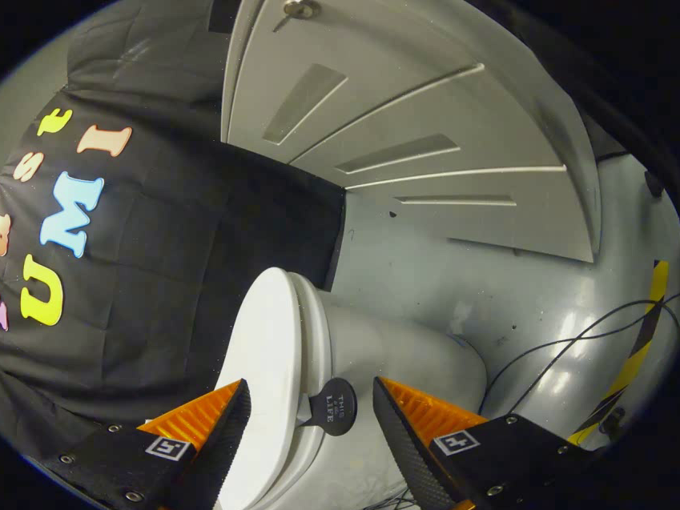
Identify whichever of the black cloth wall near (171, 279) and the grey floor near (427, 255) lies farther from the camera.
the black cloth wall

Identify the one closer to the camera: point (260, 202) or point (439, 284).
point (439, 284)

If I drew a straight line from point (439, 284) to point (214, 315), how long would it be? A rough figure will do.
approx. 87 centimetres

Can you estimate how far the grey floor near (427, 255) is from the black cloth wall near (171, 279)? A rough figure will do.
approx. 94 centimetres

What's the distance to point (214, 315) from the camera position? A rough figure will do.
approx. 97 centimetres

how far apart point (361, 287) and point (244, 230)
A rough figure will do.
approx. 57 centimetres

Tell me if point (473, 323) is farther away than point (361, 287). Answer yes or no.
no

